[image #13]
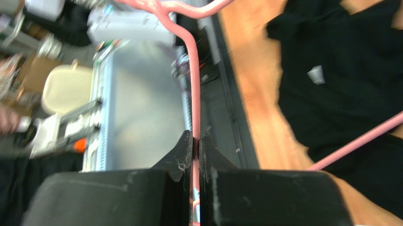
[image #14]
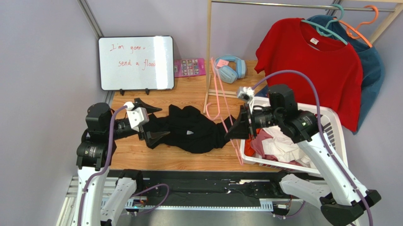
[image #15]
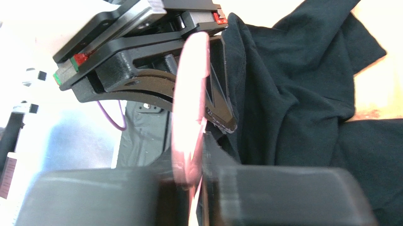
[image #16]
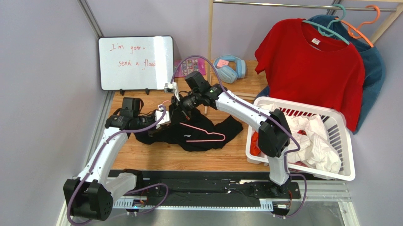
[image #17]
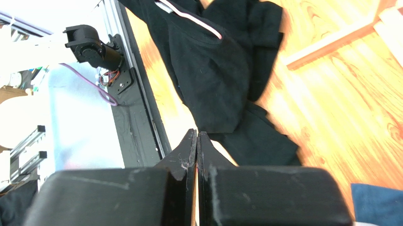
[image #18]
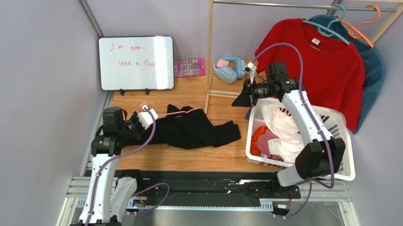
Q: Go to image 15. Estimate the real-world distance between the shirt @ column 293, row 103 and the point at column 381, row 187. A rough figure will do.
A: 120 mm
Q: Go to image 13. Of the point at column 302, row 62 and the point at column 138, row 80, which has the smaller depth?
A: the point at column 302, row 62
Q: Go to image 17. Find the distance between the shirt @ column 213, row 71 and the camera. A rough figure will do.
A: 367 mm
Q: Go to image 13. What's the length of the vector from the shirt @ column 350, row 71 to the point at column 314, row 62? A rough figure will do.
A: 59 mm
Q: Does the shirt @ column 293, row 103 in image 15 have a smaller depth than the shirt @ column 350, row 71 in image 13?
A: yes
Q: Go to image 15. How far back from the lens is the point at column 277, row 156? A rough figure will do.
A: 234 mm
